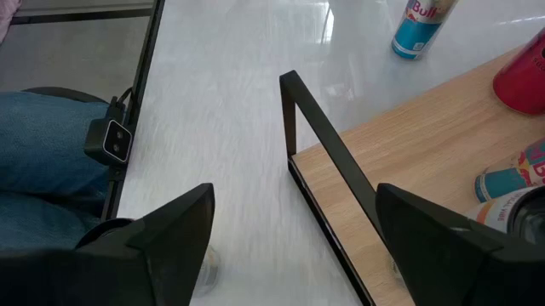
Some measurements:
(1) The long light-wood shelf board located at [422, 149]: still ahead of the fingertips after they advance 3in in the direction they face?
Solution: yes
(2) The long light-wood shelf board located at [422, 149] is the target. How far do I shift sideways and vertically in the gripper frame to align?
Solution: 14.6cm right, 4.2cm down
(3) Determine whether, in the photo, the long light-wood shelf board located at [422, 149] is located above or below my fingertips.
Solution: above
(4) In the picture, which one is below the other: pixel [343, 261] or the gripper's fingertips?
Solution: pixel [343, 261]
